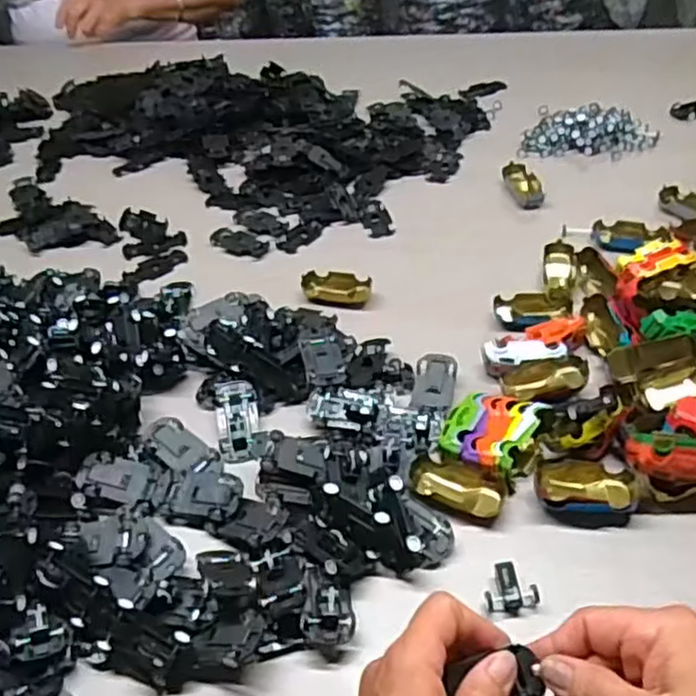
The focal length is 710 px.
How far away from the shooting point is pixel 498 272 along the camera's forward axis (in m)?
0.656

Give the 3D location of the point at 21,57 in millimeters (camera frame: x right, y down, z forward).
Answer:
(-591, -526, 1287)

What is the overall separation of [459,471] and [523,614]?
0.329ft

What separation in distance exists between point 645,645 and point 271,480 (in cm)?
25.1

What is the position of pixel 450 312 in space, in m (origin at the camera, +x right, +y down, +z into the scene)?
(0.089, -0.031, 0.617)

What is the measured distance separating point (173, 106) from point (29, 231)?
25.7 cm

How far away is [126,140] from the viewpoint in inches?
34.70

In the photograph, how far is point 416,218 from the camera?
2.389ft

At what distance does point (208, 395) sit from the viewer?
0.558m

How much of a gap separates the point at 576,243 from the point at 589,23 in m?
1.719

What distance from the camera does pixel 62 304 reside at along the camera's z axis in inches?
24.35

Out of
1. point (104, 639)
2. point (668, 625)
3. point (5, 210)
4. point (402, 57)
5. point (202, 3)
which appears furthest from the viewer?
point (202, 3)

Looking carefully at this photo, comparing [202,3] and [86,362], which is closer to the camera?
[86,362]

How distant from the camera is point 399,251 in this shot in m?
0.692

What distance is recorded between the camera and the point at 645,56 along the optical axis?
37.74 inches

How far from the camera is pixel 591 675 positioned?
332mm

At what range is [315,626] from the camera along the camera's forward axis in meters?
0.408

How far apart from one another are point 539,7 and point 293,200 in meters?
1.678

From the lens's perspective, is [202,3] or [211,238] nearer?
[211,238]

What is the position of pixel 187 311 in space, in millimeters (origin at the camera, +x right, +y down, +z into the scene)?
(-142, -32, 631)

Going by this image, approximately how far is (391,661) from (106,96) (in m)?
0.857

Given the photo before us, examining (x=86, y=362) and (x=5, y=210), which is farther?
(x=5, y=210)

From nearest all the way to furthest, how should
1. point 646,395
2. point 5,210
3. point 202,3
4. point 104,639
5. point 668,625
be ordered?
point 668,625
point 104,639
point 646,395
point 5,210
point 202,3
